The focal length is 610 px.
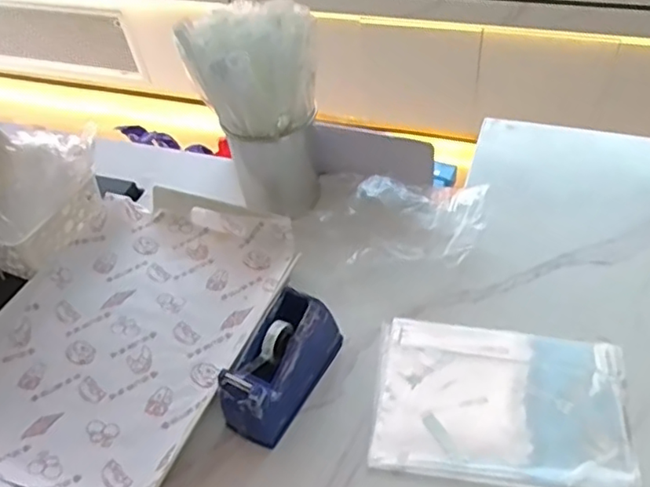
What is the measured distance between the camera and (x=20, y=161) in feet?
2.32

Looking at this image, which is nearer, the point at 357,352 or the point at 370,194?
the point at 357,352

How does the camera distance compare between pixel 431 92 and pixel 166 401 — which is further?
pixel 431 92

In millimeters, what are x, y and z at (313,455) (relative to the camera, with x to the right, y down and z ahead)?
(-11, 197, 572)

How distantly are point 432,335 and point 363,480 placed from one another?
17.0 cm

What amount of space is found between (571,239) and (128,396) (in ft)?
1.72

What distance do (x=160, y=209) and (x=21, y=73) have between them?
7.112 ft

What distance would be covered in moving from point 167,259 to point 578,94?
1.66 metres

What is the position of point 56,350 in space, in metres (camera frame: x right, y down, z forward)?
(-0.294, 0.117, 0.670)

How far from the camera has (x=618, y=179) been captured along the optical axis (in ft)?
2.59

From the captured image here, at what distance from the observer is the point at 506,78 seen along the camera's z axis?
77.84 inches

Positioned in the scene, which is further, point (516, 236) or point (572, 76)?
point (572, 76)

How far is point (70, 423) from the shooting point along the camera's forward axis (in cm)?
60.8

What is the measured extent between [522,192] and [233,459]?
48.1 cm

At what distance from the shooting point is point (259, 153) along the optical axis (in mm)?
713

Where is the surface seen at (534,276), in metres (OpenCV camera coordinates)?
(0.235, 0.037, 0.688)

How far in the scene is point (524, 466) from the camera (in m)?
0.54

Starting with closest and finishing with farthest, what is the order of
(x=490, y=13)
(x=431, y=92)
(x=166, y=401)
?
(x=166, y=401), (x=490, y=13), (x=431, y=92)

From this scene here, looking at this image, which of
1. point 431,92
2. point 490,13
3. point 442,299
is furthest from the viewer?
point 431,92

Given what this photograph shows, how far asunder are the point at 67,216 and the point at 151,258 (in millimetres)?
109

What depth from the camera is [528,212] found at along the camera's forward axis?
75.5cm

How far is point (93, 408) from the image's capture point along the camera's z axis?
618 millimetres

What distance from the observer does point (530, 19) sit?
1839mm
